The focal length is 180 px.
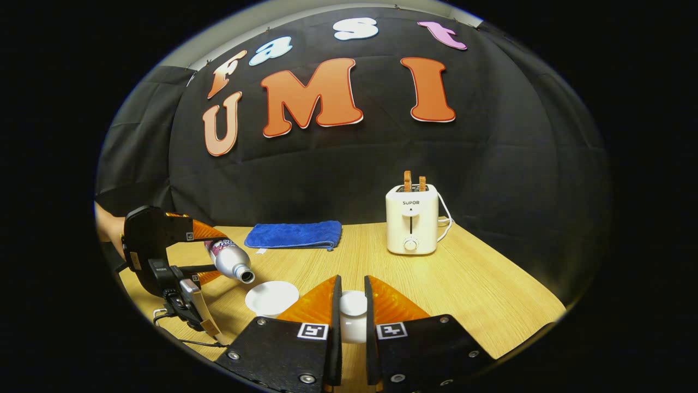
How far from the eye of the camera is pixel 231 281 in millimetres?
297

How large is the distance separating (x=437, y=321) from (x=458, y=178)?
1.928ft

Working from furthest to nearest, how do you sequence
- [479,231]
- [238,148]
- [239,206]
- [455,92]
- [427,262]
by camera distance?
[239,206] > [238,148] > [479,231] > [455,92] > [427,262]

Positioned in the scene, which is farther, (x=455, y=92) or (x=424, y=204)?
(x=455, y=92)

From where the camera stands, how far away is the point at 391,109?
481 millimetres

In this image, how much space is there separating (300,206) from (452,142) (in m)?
0.609

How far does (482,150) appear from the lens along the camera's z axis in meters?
0.454

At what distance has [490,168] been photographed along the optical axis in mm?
463

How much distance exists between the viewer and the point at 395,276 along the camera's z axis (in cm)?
31.5

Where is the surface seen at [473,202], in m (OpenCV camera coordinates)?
(0.453, 0.003, 0.527)

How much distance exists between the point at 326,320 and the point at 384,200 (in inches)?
21.68

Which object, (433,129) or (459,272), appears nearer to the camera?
(459,272)

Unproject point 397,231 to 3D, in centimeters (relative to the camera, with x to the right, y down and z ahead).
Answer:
(10.9, 7.7, 38.6)

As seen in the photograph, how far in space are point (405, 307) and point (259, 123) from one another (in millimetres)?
741

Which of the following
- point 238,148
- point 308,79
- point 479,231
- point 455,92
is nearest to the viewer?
point 455,92

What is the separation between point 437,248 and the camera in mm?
394

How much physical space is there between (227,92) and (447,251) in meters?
1.136

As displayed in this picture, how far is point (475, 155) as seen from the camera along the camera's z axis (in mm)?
470

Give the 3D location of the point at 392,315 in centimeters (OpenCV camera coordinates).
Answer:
(2.6, 7.8, 8.2)

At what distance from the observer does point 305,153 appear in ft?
1.891

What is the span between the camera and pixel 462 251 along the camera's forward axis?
0.347 m

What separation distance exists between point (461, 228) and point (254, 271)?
24.48 inches

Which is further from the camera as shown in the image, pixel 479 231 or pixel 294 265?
pixel 479 231
